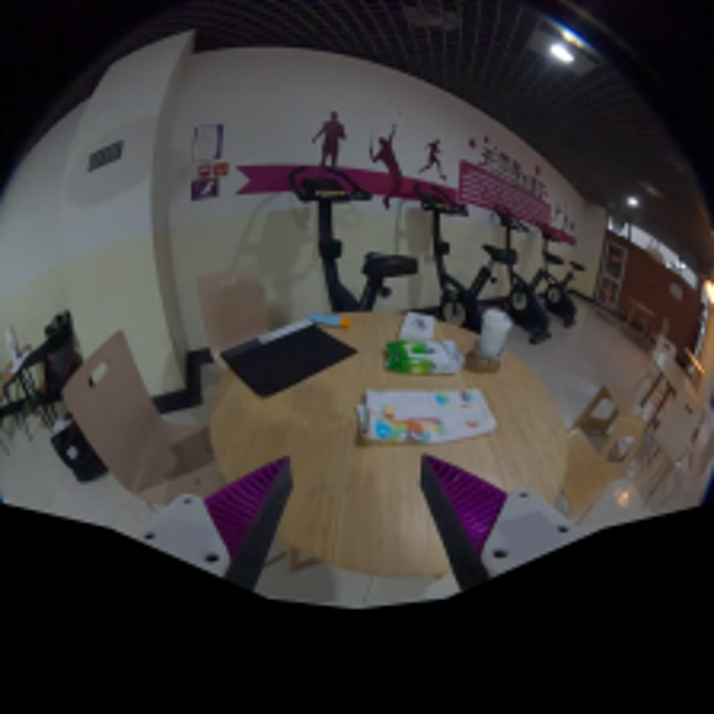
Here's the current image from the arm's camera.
the round light wooden tabletop at pixel <336, 479> distance from viewpoint (cm) = 44
estimated depth of the dark flat rectangular mat at pixel <285, 358> (cm) = 74
depth of the surface at <170, 415> (cm) = 154
the surface at <355, 342> observed depth (cm) = 86
the white jug-like container at pixel <495, 333> z distance from camera (cm) = 72
greater camera distance (the surface at <247, 269>, the surface at <412, 358>) = surface at <247, 269>
